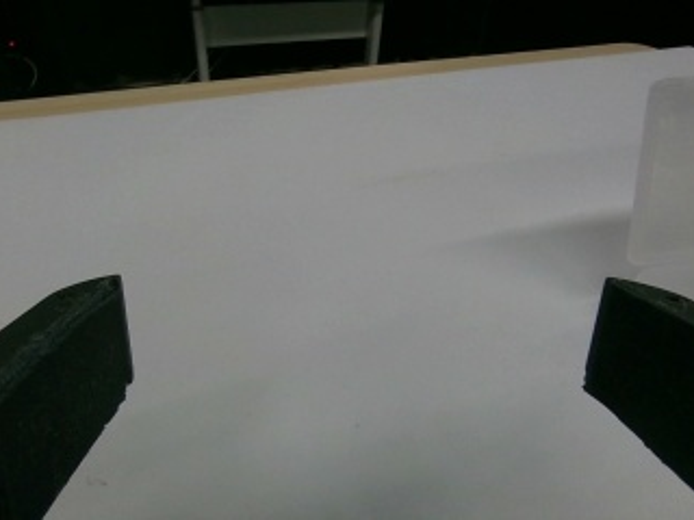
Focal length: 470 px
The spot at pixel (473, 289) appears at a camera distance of 22 cm.
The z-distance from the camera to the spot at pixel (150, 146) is 32 cm.
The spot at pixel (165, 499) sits 14 cm from the camera.
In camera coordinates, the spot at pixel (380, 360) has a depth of 19 cm.
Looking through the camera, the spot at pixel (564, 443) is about 16 cm away.
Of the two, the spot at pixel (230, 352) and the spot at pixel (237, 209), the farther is the spot at pixel (237, 209).
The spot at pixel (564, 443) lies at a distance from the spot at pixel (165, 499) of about 13 cm.
